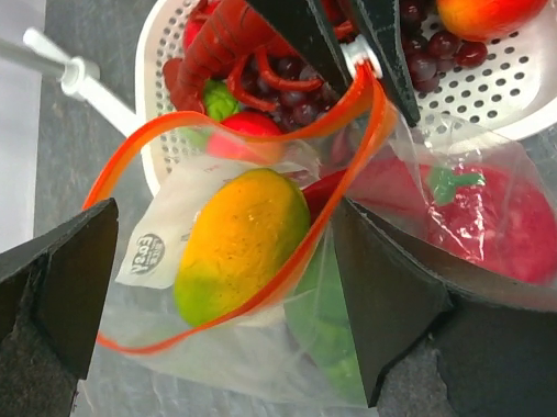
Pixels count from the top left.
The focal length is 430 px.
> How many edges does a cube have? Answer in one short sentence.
A cube has twelve edges.
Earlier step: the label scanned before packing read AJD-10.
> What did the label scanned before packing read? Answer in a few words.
AJD-10
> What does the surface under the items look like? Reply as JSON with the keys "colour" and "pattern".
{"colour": "grey", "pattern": "mottled"}
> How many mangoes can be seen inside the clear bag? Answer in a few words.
One mango.
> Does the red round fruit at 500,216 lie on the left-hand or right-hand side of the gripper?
Right.
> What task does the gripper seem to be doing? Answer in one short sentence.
It seems to be holding or handling a clear zip bag with toy food in it.
